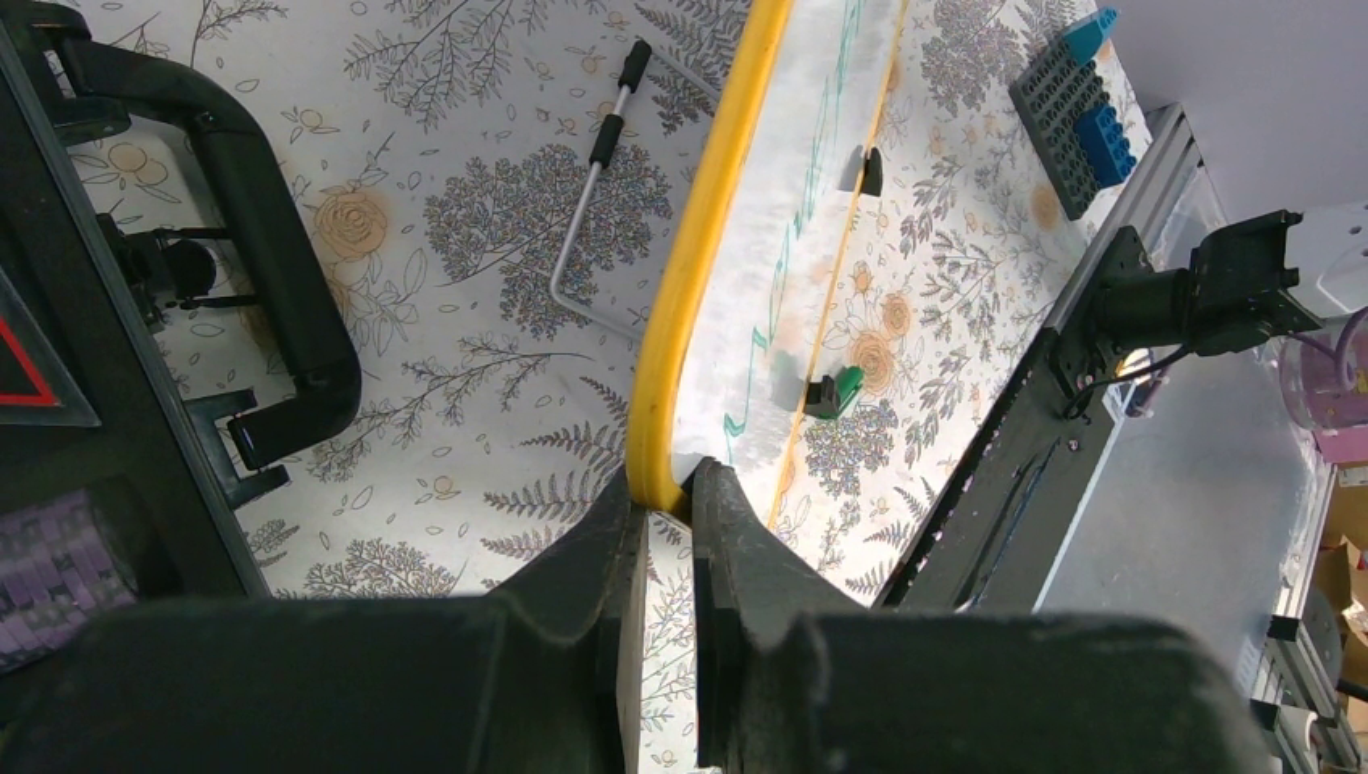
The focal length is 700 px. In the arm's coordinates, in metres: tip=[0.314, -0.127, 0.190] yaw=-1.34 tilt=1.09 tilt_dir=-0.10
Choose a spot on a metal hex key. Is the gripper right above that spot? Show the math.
Metal hex key: at (576, 223)
Where the gripper would land: (461, 481)
Offset right in the picture ≈ 0.048 m
Offset up in the picture ≈ 0.126 m
Picture right, in the arm's axes = (cos(yaw), sin(yaw)) = (cos(-1.34), sin(-1.34)) = (0.229, -0.973)
Picture up, in the arm's axes = (-sin(yaw), cos(yaw)) = (0.973, 0.229)
Move = offset right · picture right + offset up · picture up = 0.048 · (0.229, -0.973) + 0.126 · (0.973, 0.229) = (0.134, -0.018) m
New position = tip + move = (0.314, -0.127) + (0.134, -0.018) = (0.448, -0.145) m
Distance to move = √(0.134² + (-0.018)²) = 0.135 m
Lined up (within 0.02 m)? 0.135 ≥ 0.02, so no
